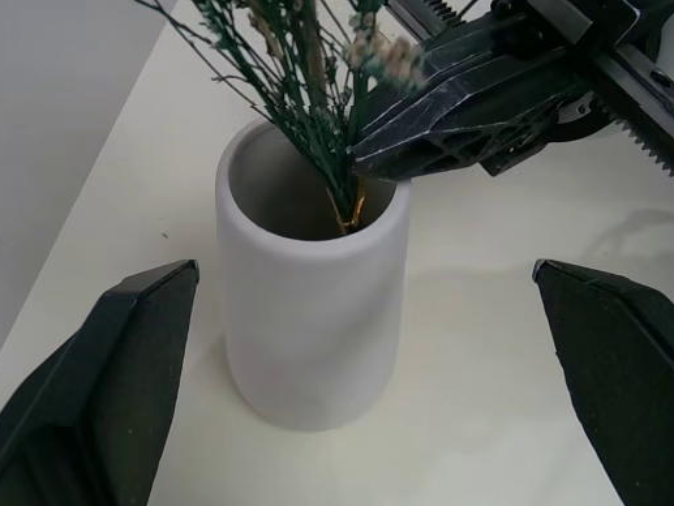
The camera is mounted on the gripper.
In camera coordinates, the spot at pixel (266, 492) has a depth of 233 millimetres.
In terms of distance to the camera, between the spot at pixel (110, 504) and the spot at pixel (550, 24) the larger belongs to the spot at pixel (550, 24).
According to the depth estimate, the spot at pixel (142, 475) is 72 millimetres from the camera.
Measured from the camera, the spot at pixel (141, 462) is 72 millimetres away.
